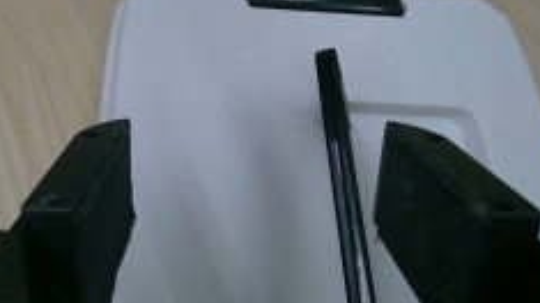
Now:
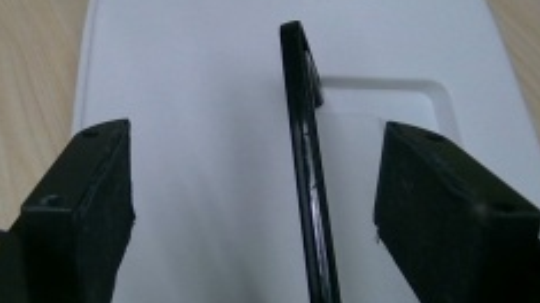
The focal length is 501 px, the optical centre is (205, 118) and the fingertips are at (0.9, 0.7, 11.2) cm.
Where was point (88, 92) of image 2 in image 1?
[113, 112]
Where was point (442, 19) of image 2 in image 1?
[469, 45]
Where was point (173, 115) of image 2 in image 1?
[196, 135]
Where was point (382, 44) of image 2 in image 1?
[410, 70]
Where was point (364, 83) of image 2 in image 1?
[392, 109]
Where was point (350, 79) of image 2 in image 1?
[378, 104]
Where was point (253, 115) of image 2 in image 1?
[278, 139]
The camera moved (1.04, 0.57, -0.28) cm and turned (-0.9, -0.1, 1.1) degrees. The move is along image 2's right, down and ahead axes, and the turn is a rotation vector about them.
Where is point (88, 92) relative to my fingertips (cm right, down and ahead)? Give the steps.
Match in image 1: (113, 112)
Lens distortion: small
Without the rotation = (113, 112) rotated by (0.9, 0.1, -1.1) degrees = (114, 106)
Parallax in x = 114 - 88 = 26 px
Pixels from centre = 114 - 205 = -91 px
Depth = (focal length × move right - pixels from centre × move ahead) / parallax = (501 × 1.04 - (-91) × (-0.28)) / 26 = (521.04 - 25.48) / 26 = 495.56 / 26 = 19.1 cm
Right of the camera = (x - centre x) × depth / focal length = (88 - 205) × 19.1 / 501 = -4.5 cm
Down from the camera = (y - centre y) × depth / focal length = (92 - 118) × 19.1 / 501 = -1.0 cm
Offset = (right, down, depth) - fingertips = (-4.5, -1.0, 19.1) - (0.9, 0.7, 11.2) = (-5.4, -1.7, 7.9) cm
Would the fingertips close on that exact spot? no
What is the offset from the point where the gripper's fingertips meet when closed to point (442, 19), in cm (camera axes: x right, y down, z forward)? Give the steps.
Match in image 1: (469, 45)
Lens distortion: small
Without the rotation = (469, 45) rotated by (0.9, 0.1, -1.1) degrees = (469, 32)
Parallax in x = 469 - 442 = 27 px
Pixels from centre = 469 - 205 = 264 px
Depth = (focal length × move right - pixels from centre × move ahead) / parallax = (501 × 1.04 - 264 × (-0.28)) / 27 = (521.04 - (-73.92)) / 27 = 594.96 / 27 = 22.0 cm
Right of the camera = (x - centre x) × depth / focal length = (442 - 205) × 22.0 / 501 = 10.4 cm
Down from the camera = (y - centre y) × depth / focal length = (19 - 118) × 22.0 / 501 = -4.3 cm
Offset = (right, down, depth) - fingertips = (10.4, -4.3, 22.0) - (0.9, 0.7, 11.2) = (9.5, -5.0, 10.8) cm
Would the fingertips close on that exact spot? no
